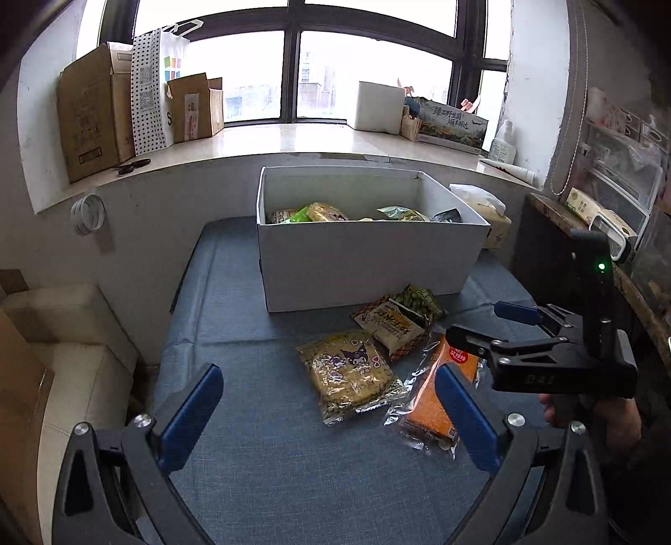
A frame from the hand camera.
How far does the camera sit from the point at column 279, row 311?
About 0.310m from the camera.

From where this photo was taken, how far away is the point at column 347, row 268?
The point at column 347, row 268 sits about 0.284m away.

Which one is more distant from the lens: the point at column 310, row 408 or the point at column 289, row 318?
Farther: the point at column 289, row 318

